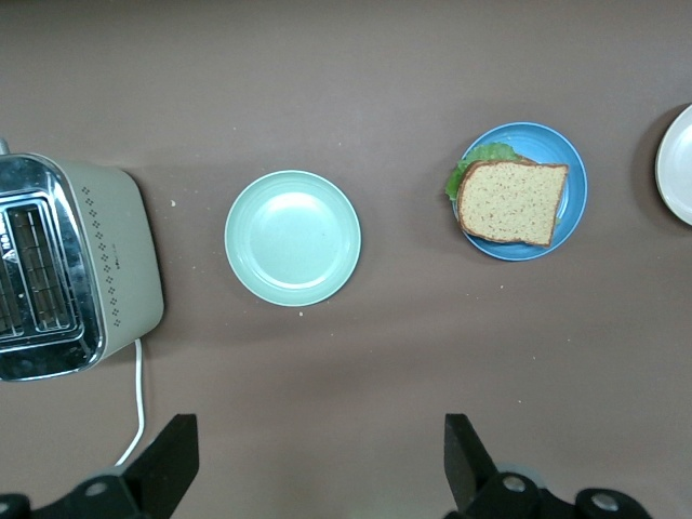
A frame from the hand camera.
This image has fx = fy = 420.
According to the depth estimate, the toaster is 45.8 cm from the camera.
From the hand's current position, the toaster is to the left.
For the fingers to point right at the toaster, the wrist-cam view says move up.
